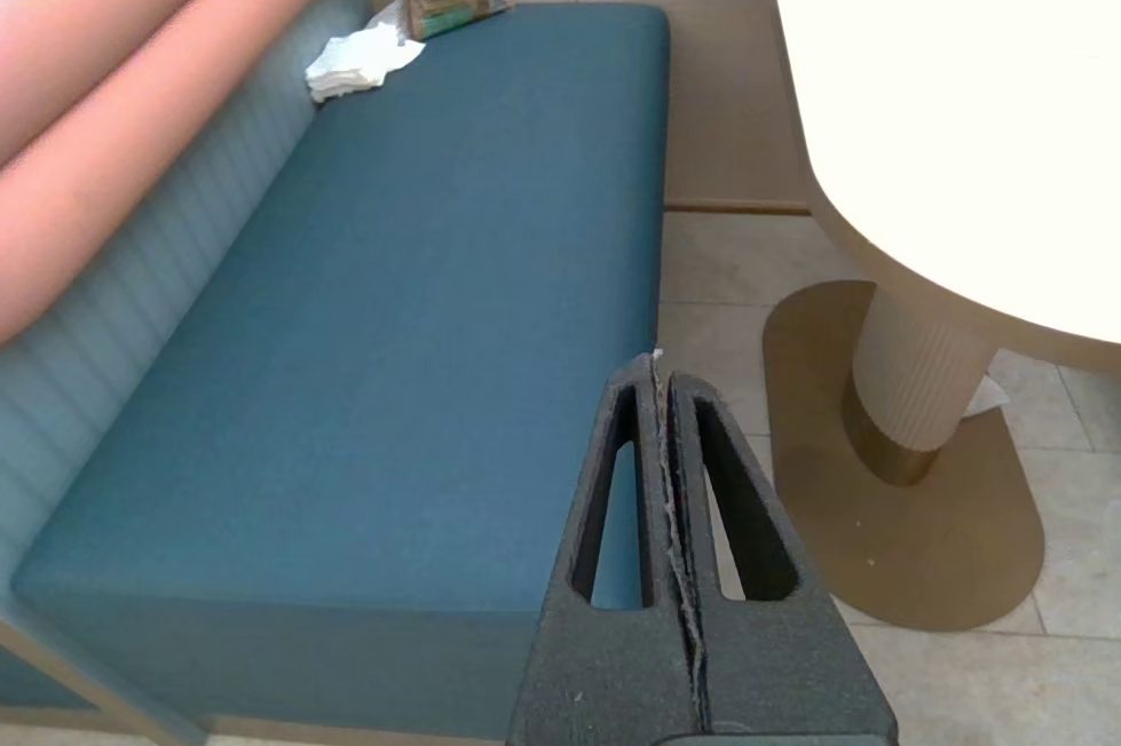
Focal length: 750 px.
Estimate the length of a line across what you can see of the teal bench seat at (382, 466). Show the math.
Real size ~ 118.9 cm
Edges: (218, 714), (667, 36)
Apparent size = sqrt((667 - 218)**2 + (714 - 36)**2) = 813 px
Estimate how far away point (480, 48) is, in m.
1.210
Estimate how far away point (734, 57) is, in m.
1.468
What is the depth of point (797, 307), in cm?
148.7
